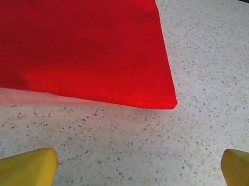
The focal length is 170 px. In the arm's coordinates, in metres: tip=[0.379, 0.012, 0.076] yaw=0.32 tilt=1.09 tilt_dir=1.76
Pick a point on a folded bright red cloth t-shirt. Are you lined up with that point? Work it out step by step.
Folded bright red cloth t-shirt: pixel (84, 46)
Spot straight below the gripper: (120, 176)
Offset right in the image ≈ -0.050 m
Offset up in the image ≈ 0.109 m
Image right, in the arm's axes = (cos(yaw), sin(yaw)) = (cos(0.32), sin(0.32)) = (0.949, 0.315)
Image up, in the arm's axes = (-sin(yaw), cos(yaw)) = (-0.315, 0.949)
Move = offset right × image right + offset up × image up = -0.050 × (0.949, 0.315) + 0.109 × (-0.315, 0.949) = (-0.082, 0.088) m
Goal = tip + move = (0.379, 0.012) + (-0.082, 0.088) = (0.297, 0.100) m
Distance to move = √((-0.082)² + 0.088²) = 0.120 m
Lined up (within 0.02 m)? 0.120 ≥ 0.02, so no
